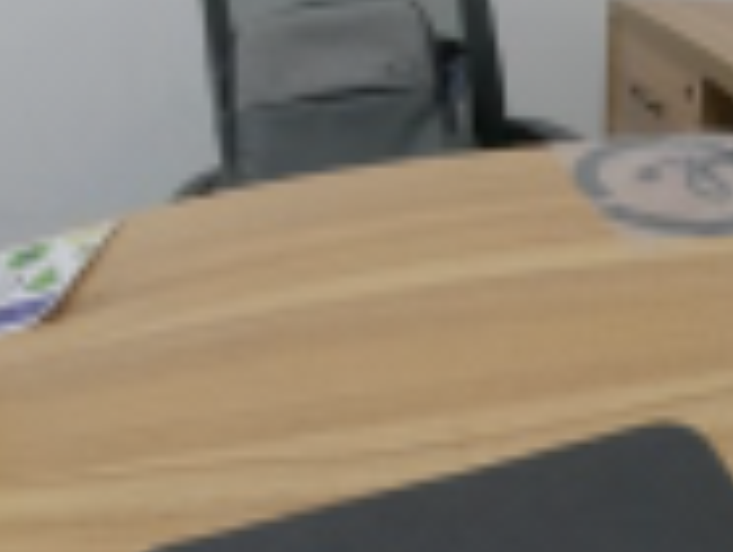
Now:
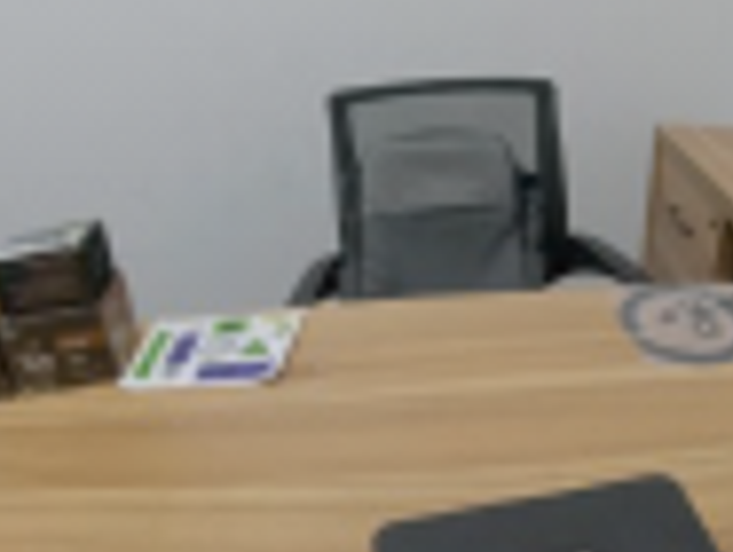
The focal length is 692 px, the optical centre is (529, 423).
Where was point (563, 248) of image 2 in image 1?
[499, 132]
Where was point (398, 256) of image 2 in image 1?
[282, 152]
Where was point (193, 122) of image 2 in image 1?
[81, 57]
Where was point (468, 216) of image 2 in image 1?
[373, 98]
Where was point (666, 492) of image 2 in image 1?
[684, 456]
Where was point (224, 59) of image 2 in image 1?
out of view
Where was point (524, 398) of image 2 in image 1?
[414, 302]
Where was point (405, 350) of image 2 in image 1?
[238, 251]
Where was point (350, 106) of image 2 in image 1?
out of view
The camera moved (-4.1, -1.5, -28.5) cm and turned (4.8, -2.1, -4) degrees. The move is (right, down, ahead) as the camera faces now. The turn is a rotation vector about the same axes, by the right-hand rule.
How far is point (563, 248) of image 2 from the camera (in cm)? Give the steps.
Match in image 1: (499, 132)
Lens distortion: too large to triangulate
Depth ≈ 128.4 cm
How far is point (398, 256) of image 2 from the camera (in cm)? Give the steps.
Match in image 1: (282, 152)
Lens distortion: too large to triangulate
Depth ≈ 110.7 cm
